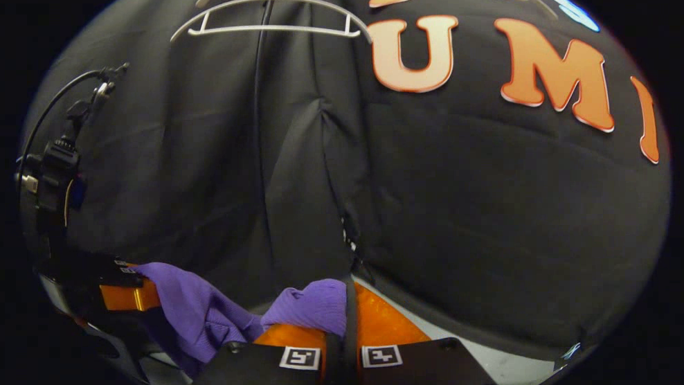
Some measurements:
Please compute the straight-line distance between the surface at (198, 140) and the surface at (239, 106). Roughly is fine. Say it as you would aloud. Twenty-three centimetres.
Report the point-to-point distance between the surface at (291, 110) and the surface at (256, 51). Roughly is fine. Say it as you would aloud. Thirty-five centimetres.
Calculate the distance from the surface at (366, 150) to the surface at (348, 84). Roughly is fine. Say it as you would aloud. Thirty-one centimetres.
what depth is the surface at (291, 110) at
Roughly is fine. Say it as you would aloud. Eighty-five centimetres.
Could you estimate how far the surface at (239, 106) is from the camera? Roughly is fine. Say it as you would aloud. Seventy-seven centimetres.
